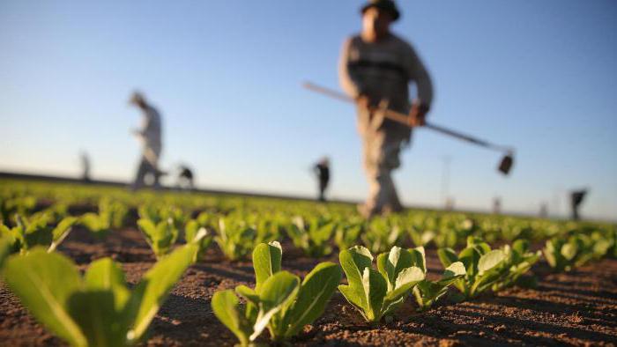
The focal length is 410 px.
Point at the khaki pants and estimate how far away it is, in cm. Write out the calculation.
Location: (381, 166)
Edge pixels: (381, 127), (382, 211)
Span in pixels = √((382 − 381)² + (211 − 127)²) = 84 px
Physical span ≈ 77.8 cm
Distance = focal length × physical span / span in pixels = 410 × 77.8 / 84 = 379.7 cm
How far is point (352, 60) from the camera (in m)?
3.842
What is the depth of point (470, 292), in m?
1.376
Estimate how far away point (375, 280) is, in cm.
115.9
